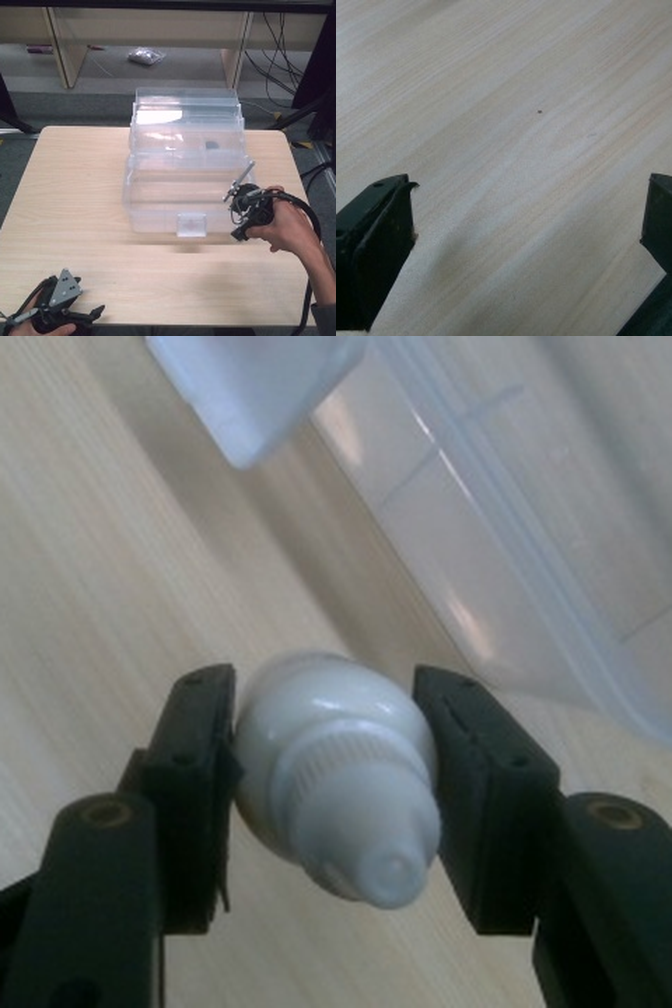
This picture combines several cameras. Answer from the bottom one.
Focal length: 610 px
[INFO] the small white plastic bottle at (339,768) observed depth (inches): 3.0
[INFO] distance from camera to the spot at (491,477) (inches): 5.2
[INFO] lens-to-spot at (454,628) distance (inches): 9.2
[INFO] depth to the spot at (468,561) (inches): 9.2
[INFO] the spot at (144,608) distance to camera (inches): 8.5
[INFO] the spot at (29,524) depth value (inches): 8.1
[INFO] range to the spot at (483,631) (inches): 9.3
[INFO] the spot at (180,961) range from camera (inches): 8.9
